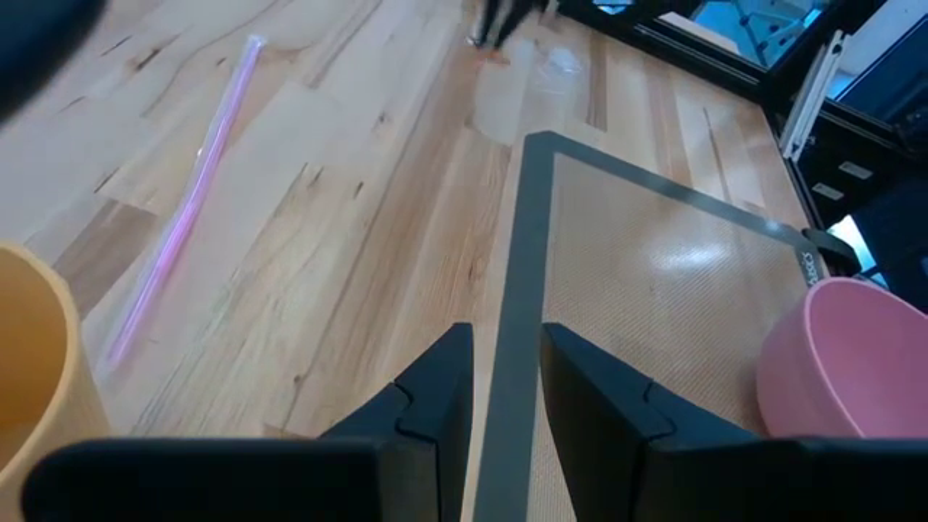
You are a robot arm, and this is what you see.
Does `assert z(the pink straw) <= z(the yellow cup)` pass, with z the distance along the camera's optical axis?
No
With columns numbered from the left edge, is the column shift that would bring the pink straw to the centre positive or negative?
Positive
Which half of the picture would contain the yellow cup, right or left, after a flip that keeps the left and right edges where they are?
Left
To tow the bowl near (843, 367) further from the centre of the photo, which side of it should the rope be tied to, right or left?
Right
